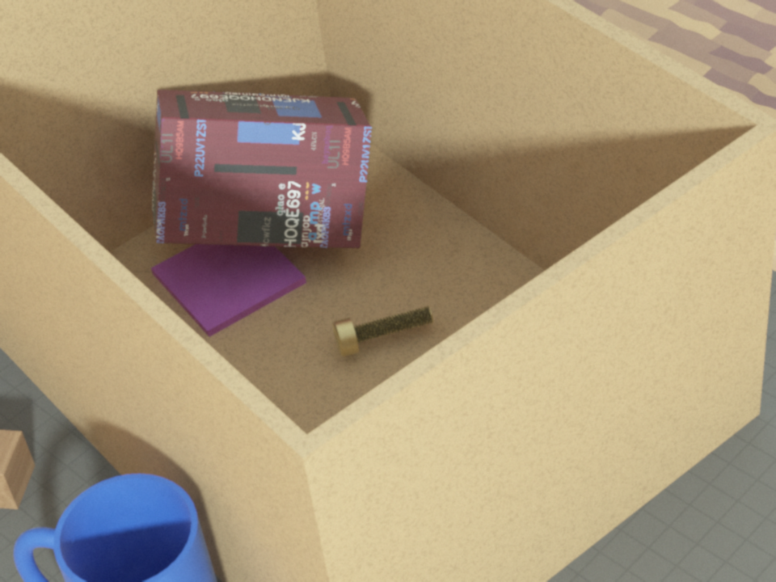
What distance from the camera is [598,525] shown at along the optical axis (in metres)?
0.928

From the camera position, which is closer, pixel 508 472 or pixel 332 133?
pixel 508 472

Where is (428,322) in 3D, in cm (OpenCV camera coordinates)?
(2.5, 2.0, 105.2)

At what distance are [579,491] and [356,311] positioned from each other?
237 mm

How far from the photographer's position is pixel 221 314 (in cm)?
107.7

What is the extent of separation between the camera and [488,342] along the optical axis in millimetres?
762

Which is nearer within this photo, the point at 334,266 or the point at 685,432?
the point at 685,432

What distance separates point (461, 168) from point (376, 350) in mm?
138

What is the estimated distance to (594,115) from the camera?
0.945m

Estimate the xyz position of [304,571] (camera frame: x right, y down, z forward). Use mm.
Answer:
(-40, 132, 803)

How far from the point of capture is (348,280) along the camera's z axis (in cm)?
109.5

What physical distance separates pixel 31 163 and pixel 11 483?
20.3cm

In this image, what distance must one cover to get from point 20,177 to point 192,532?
200 mm

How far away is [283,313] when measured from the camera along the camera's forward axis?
108.0 centimetres

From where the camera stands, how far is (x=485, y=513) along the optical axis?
2.757 feet

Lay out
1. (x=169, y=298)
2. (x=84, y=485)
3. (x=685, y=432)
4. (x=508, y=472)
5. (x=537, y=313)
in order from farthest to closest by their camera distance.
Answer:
(x=169, y=298)
(x=84, y=485)
(x=685, y=432)
(x=508, y=472)
(x=537, y=313)

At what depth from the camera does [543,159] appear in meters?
1.013
